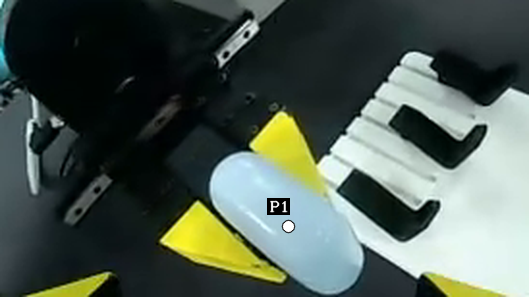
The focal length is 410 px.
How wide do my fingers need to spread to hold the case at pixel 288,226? Roughly 2.3 cm.
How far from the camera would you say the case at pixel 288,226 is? Roughly 11.1 cm.
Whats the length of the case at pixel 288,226 Roughly 5.6 cm.
